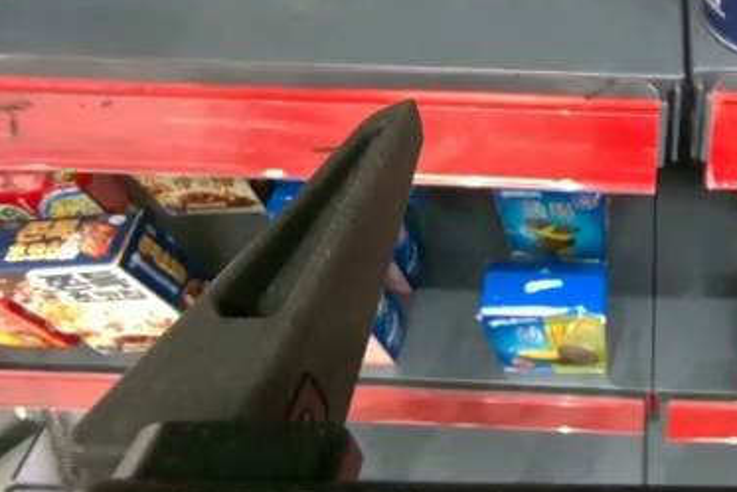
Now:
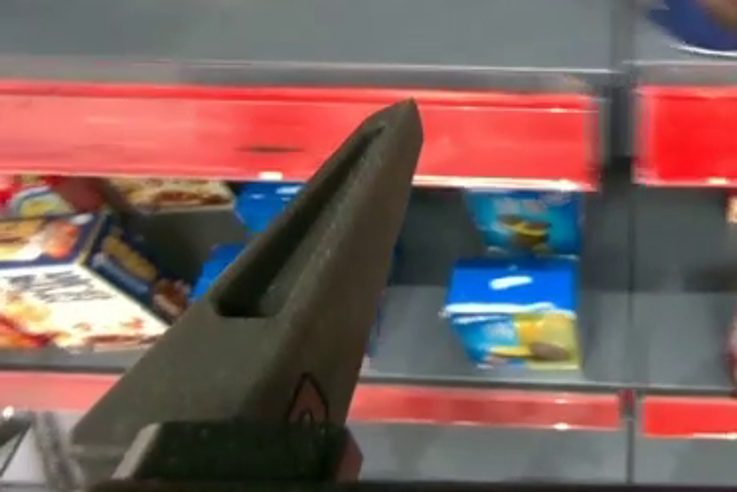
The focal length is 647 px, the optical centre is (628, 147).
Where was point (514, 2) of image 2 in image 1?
[579, 9]
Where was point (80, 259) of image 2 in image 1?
[116, 259]
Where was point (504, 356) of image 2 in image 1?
[532, 359]
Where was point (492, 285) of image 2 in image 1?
[526, 288]
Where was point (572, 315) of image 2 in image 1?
[602, 318]
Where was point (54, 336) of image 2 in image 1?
[85, 336]
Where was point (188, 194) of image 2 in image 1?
[214, 196]
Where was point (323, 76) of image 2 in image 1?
[396, 79]
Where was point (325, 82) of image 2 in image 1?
[397, 85]
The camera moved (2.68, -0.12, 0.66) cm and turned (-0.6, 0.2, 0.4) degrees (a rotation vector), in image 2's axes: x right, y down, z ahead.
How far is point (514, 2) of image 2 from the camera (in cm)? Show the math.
Match in image 1: (579, 9)
Lens distortion: small
Corrected for the turn = (579, 9) rotated by (0.6, -0.2, -0.4) degrees = (576, 2)
Parallax in x = 576 - 514 = 62 px
Pixels from centre = 576 - 628 = -52 px
Depth = (focal length × move right - pixels from centre × move ahead) / parallax = (647 × 2.68 - (-52) × 0.66) / 62 = (1733.96 - (-34.32)) / 62 = 1768.28 / 62 = 28.5 cm
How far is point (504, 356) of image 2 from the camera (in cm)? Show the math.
Match in image 1: (532, 359)
Lens distortion: small
Corrected for the turn = (532, 359) rotated by (0.6, -0.2, -0.4) degrees = (531, 352)
Parallax in x = 531 - 504 = 27 px
Pixels from centre = 531 - 628 = -97 px
Depth = (focal length × move right - pixels from centre × move ahead) / parallax = (647 × 2.68 - (-97) × 0.66) / 27 = (1733.96 - (-64.02)) / 27 = 1797.98 / 27 = 66.6 cm
